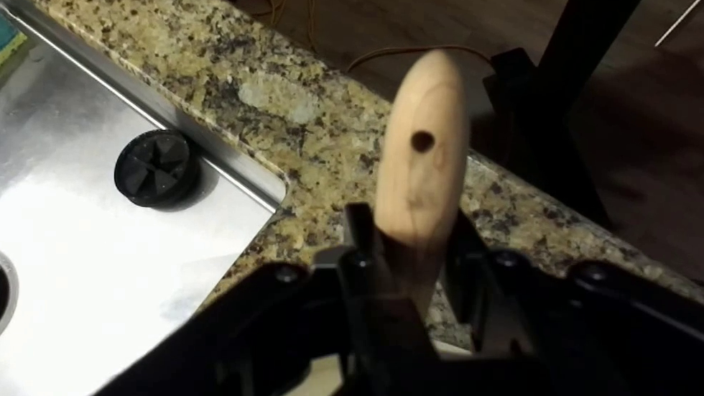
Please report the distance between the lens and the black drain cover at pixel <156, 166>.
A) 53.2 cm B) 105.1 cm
A

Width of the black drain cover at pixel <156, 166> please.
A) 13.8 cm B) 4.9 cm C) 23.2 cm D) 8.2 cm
D

